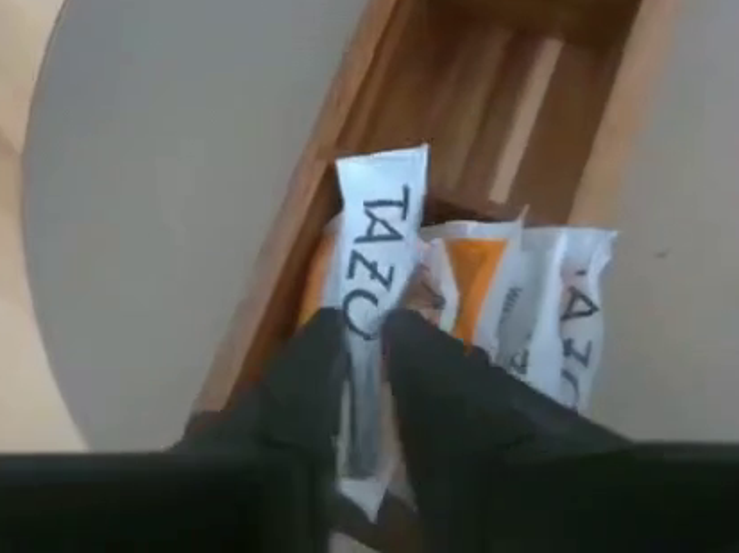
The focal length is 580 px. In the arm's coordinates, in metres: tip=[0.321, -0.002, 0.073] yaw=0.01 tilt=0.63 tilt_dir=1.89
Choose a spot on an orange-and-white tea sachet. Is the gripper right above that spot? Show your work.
Orange-and-white tea sachet: at (473, 280)
Spot straight below the gripper: (405, 351)
Error right in the image ~ 0.019 m
Error up in the image ~ 0.011 m
Image right, in the arm's axes = (cos(yaw), sin(yaw)) = (cos(0.01), sin(0.01)) = (1.000, 0.010)
Image up, in the arm's axes = (-sin(yaw), cos(yaw)) = (-0.010, 1.000)
Move = error right * image right + error up * image up = 0.019 * (1.000, 0.010) + 0.011 * (-0.010, 1.000) = (0.019, 0.011) m
New position = tip + move = (0.321, -0.002) + (0.019, 0.011) = (0.340, 0.009) m
Distance to move = sqrt(0.019**2 + 0.011**2) = 0.022 m
Lined up (within 0.02 m)? 0.022 >= 0.02, so no
